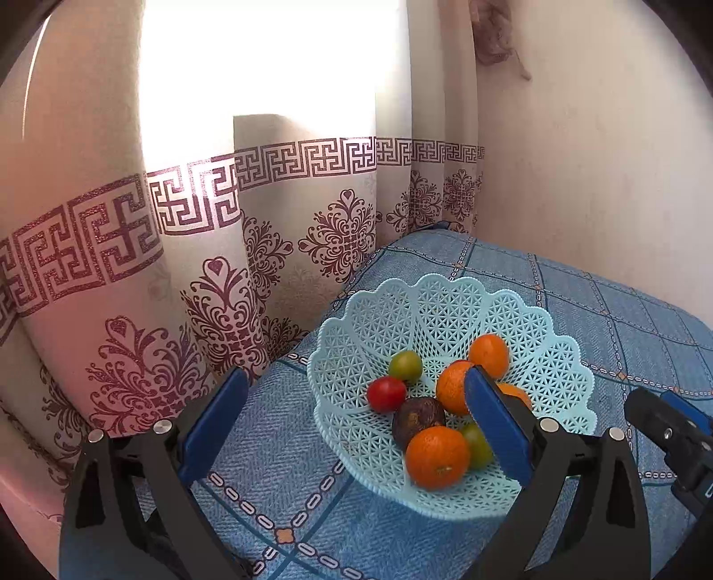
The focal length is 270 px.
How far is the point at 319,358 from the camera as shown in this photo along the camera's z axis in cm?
18.4

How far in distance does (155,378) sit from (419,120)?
58.7cm

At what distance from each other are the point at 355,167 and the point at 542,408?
33.7 centimetres

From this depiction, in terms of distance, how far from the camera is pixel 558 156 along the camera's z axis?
72.3 cm

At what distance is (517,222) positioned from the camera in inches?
37.18

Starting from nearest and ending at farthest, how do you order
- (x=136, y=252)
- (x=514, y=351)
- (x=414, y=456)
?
(x=136, y=252) < (x=414, y=456) < (x=514, y=351)

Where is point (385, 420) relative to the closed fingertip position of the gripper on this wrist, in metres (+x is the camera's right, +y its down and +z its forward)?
(0.024, 0.062, 0.061)

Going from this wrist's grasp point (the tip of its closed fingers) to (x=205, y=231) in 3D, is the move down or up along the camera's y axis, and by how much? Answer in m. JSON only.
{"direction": "up", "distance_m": 0.076}

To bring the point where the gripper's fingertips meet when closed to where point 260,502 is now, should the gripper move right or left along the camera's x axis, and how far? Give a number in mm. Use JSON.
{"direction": "left", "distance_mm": 61}

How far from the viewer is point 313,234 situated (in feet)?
1.215

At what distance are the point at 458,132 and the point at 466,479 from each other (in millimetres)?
733

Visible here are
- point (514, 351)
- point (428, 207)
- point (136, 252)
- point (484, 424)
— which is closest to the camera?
point (484, 424)

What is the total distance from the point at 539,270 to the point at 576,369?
0.283m

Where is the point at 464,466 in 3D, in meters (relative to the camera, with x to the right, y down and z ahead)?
(0.062, 0.097, 0.122)

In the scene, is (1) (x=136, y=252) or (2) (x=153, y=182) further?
(2) (x=153, y=182)

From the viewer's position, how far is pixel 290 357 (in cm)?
24.4

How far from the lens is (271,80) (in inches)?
9.79

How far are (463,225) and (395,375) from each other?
645mm

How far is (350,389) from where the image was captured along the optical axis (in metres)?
0.195

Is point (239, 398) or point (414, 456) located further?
point (414, 456)

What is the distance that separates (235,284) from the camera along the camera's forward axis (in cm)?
19.4

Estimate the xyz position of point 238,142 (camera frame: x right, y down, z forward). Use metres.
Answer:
(-0.128, -0.166, 0.253)

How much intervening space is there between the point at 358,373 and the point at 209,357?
0.141 meters

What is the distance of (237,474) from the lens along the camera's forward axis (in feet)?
0.488

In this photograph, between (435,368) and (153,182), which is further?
(435,368)

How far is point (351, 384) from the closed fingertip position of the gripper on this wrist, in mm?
79

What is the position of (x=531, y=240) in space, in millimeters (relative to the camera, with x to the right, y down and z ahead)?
(726, -213, 938)
